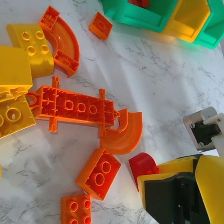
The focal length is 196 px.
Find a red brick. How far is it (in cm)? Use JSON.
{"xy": [143, 165], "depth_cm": 26.6}
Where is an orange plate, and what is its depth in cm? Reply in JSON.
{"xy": [74, 107], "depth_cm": 21.9}
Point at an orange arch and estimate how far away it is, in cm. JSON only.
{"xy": [125, 134], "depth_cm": 26.4}
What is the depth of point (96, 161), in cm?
21.7
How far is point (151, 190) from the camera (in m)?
0.21
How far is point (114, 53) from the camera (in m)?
0.31
